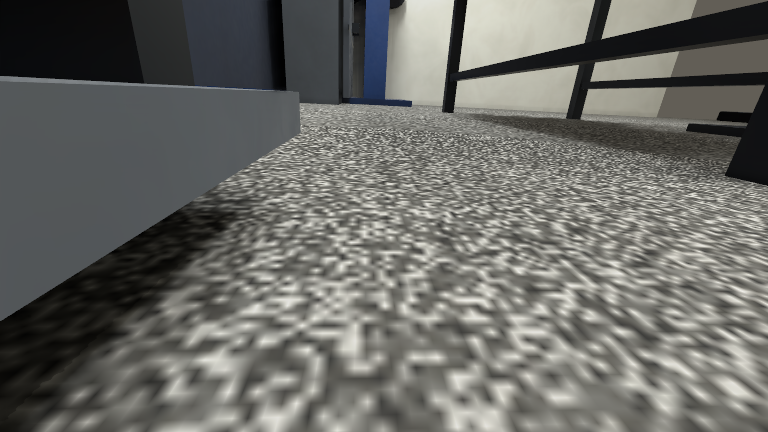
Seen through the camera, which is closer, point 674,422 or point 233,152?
point 674,422

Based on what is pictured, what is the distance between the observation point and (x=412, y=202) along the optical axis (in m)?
0.259

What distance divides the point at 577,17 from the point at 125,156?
445.1 cm

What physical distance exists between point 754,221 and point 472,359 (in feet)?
1.039

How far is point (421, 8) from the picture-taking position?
323.9cm

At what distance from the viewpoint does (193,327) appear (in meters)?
0.112

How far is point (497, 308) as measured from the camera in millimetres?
132

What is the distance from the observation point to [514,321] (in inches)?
4.91

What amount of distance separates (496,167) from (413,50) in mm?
3423

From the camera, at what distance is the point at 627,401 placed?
0.306 feet

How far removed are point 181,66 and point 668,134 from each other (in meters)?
1.529

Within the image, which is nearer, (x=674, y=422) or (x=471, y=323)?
(x=674, y=422)

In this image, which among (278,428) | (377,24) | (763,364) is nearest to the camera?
(278,428)

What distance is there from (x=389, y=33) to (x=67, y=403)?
377.3cm

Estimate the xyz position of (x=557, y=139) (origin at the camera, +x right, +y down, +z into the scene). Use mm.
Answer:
(435, -192, 789)

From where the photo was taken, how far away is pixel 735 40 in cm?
45.1

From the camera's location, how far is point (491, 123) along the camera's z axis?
1.228 metres

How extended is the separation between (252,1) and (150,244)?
2195 millimetres

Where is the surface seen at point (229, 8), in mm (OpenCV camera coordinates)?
(-750, -1008, 1529)

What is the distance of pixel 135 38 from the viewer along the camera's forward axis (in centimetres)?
17.7

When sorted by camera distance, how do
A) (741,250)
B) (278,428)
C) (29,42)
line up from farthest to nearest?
(741,250), (29,42), (278,428)

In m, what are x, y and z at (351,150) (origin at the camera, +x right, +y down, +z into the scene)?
(-0.050, -0.100, 0.480)

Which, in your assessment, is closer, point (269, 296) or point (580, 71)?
point (269, 296)
